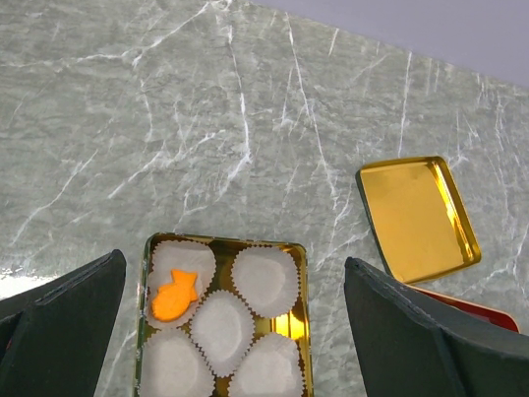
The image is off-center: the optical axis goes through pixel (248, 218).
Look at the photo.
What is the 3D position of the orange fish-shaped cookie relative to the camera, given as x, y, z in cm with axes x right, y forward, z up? [-7.4, 38.7, -7.9]
